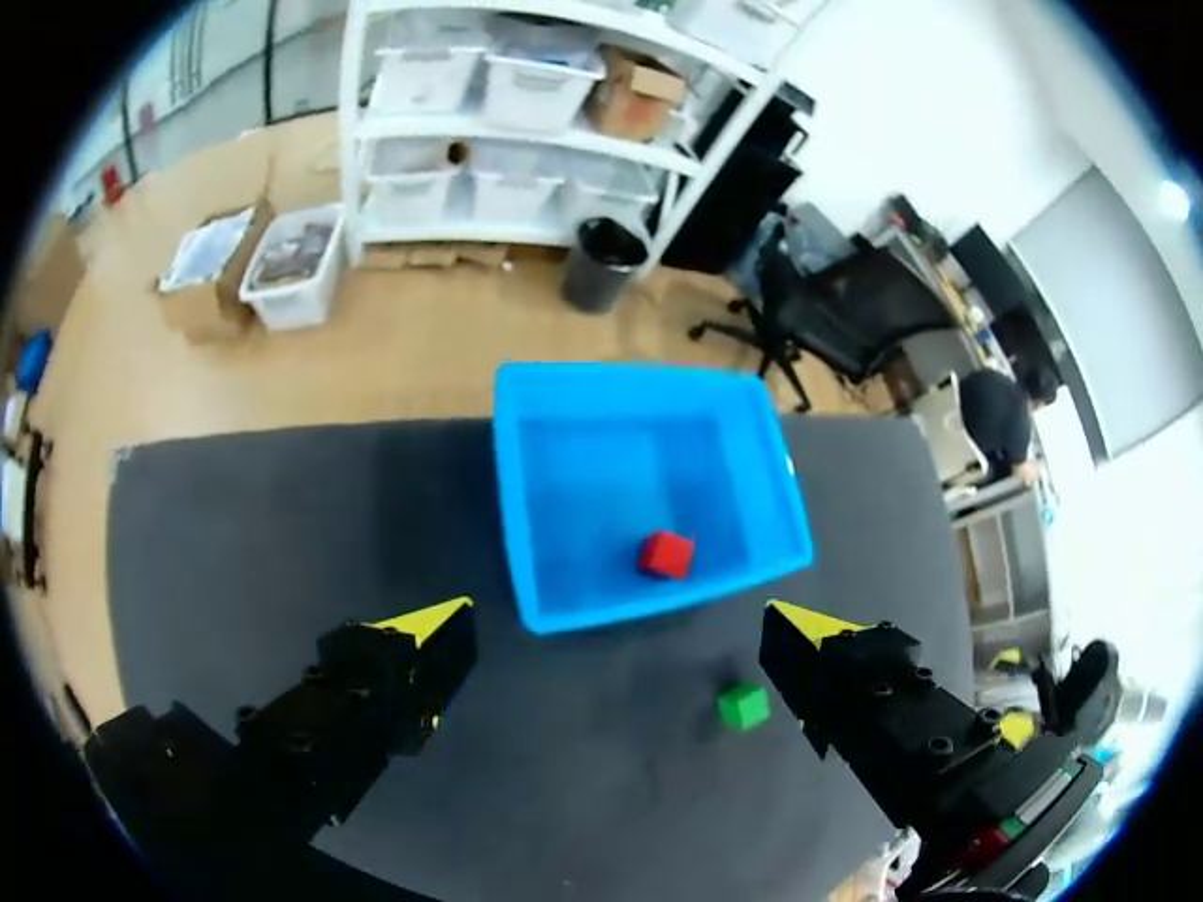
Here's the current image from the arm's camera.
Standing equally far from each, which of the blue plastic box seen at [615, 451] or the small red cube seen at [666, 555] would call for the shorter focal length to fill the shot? the blue plastic box
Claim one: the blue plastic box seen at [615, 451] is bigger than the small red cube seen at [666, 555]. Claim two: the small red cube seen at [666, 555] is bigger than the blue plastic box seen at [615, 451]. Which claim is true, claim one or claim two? claim one
